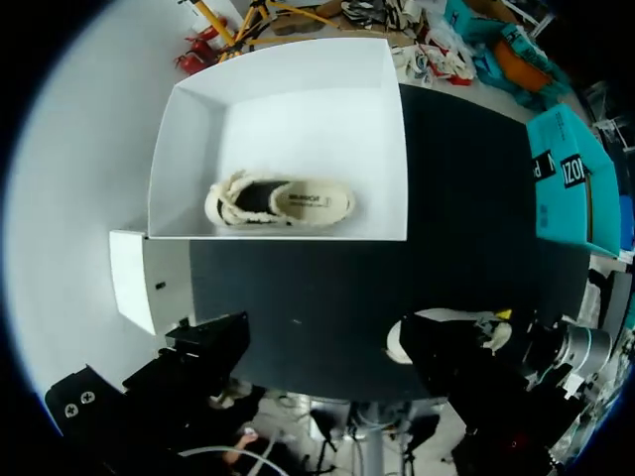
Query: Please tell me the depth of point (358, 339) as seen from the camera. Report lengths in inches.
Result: About 14.3in.
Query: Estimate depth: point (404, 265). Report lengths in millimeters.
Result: About 341mm.
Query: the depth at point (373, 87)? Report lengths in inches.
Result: About 12.4in.
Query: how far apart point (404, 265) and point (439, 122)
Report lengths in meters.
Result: About 0.283m.
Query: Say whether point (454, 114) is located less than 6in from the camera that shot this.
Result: No.
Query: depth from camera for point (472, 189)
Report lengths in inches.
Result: About 12.2in.
